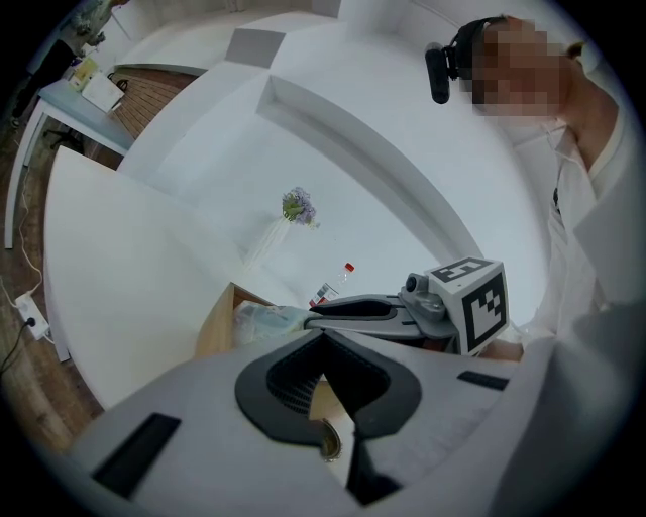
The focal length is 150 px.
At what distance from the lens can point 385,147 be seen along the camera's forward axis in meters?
0.541

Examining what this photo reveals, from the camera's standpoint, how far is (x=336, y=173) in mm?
639

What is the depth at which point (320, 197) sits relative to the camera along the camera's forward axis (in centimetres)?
63.6

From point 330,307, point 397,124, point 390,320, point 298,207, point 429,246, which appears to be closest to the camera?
point 390,320

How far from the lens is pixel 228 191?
59.5 cm

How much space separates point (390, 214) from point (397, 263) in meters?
0.232

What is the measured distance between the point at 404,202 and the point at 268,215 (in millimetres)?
640

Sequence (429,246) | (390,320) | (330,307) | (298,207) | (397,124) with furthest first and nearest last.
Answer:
(429,246)
(397,124)
(298,207)
(330,307)
(390,320)

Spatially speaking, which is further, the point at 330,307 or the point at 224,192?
the point at 224,192

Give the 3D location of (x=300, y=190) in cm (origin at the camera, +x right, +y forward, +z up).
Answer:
(-7.2, 47.4, 22.1)

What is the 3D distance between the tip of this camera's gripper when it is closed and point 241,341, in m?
0.079

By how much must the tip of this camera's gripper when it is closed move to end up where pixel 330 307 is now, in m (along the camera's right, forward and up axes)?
(0.001, 0.057, -0.003)

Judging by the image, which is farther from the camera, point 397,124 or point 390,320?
point 397,124

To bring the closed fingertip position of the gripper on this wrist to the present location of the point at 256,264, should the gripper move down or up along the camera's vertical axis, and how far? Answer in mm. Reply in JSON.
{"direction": "up", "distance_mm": 31}

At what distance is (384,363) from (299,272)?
0.591 metres

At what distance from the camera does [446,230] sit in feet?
2.230

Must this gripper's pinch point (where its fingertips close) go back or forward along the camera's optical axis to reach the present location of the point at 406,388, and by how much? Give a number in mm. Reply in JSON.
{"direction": "back", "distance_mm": 68}

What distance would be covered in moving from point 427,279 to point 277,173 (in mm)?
691

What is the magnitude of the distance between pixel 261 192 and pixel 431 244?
34.13 inches

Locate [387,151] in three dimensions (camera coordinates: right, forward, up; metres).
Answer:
(0.280, 0.553, 0.456)

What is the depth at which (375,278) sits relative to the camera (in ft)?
2.205

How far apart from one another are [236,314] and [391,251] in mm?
686

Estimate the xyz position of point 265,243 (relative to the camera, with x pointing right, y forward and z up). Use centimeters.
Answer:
(-18.4, 48.1, 4.5)

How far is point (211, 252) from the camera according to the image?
0.364m

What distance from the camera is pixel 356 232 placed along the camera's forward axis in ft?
2.153

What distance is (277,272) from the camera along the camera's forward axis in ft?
2.060
